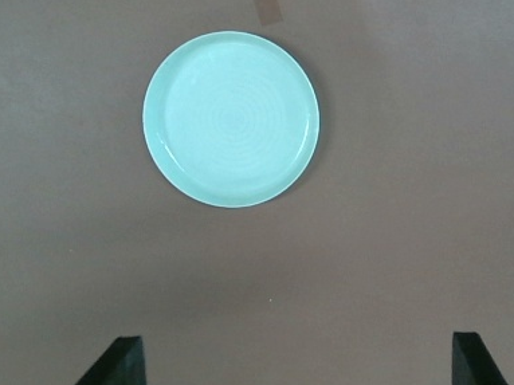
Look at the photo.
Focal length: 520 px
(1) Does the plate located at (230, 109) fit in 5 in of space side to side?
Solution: No.
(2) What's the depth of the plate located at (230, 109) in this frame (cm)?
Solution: Approximately 55.7 cm.
